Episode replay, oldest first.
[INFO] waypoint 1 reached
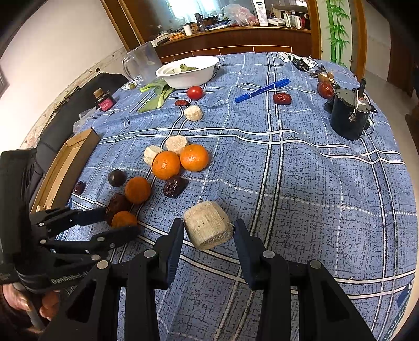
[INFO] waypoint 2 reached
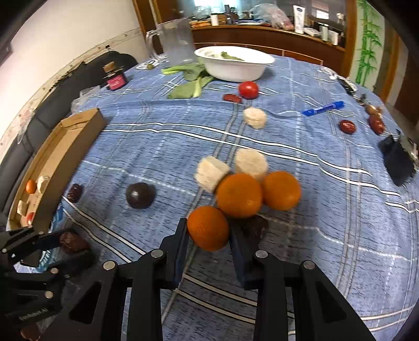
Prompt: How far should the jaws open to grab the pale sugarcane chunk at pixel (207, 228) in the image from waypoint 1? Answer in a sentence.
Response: The true width of the pale sugarcane chunk at pixel (207, 228) in the image from waypoint 1 is 3.2 centimeters.

